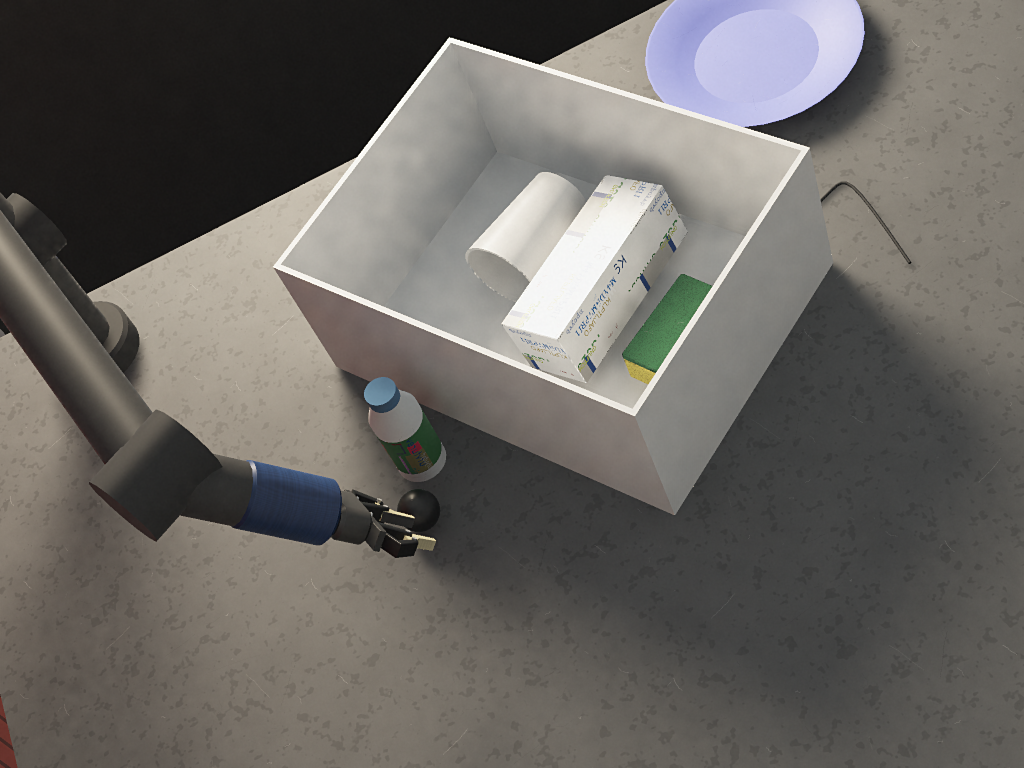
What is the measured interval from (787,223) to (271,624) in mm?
594

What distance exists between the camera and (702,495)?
1589 mm

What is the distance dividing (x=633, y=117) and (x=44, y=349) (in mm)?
585

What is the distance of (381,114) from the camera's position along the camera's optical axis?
2394 mm

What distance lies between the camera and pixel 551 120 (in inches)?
69.21

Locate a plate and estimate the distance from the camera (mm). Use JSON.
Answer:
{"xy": [752, 56], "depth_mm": 1852}

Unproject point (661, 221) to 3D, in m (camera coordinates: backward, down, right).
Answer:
(-1.698, -0.155, 0.143)

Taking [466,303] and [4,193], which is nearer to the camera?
[466,303]

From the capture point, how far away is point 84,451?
1.81 m

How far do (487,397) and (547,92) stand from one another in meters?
0.32

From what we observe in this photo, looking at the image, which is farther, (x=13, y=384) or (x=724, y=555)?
(x=13, y=384)

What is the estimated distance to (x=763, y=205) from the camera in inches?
65.50

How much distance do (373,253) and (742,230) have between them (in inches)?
14.28

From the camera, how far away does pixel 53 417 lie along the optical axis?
184.7 cm

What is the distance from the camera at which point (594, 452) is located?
61.81 inches

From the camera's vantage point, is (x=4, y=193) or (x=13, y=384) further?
(x=4, y=193)

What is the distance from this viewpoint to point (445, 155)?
1.80 meters

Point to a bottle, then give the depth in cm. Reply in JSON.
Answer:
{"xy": [404, 431], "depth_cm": 161.0}

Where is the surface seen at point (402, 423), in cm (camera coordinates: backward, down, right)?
(-160.6, 3.6, -9.9)
